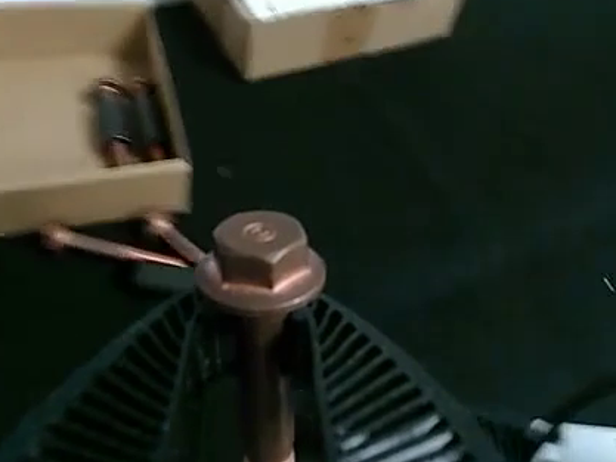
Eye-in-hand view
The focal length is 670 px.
Query: Of the bolt at <263, 261> and the point at <167, 256>, is the latter farther from the camera? Yes or no?
Result: yes
Query: Measure the bolt at <263, 261> to the point at <352, 403>, straight line. Roughly is fine.
Result: Around 3 cm.
Query: Report the depth value at the point at <6, 117>. Roughly is fine.
Result: Its depth is about 40 cm.
Query: I'm trying to figure out if the point at <352, 403> or the point at <223, 87> is closer to the camera. Which?
Result: The point at <352, 403>, it seems.
